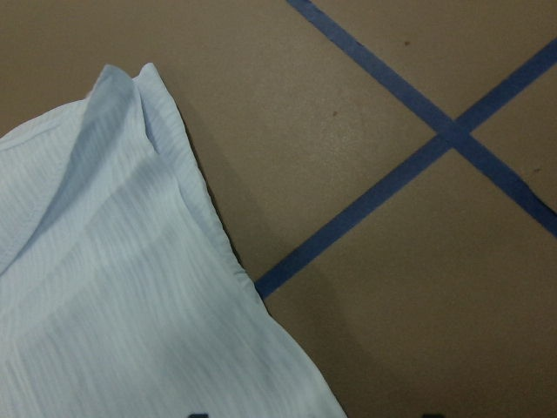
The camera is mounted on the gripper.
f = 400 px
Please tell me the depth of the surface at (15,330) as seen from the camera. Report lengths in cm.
The surface at (15,330) sits about 24.2 cm away.
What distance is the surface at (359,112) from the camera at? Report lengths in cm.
21.7 cm from the camera.
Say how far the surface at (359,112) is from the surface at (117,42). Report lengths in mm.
approx 200 mm
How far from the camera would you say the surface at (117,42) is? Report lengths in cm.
About 30.3 cm.
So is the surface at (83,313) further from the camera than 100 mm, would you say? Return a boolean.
true
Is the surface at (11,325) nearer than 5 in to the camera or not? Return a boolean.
false
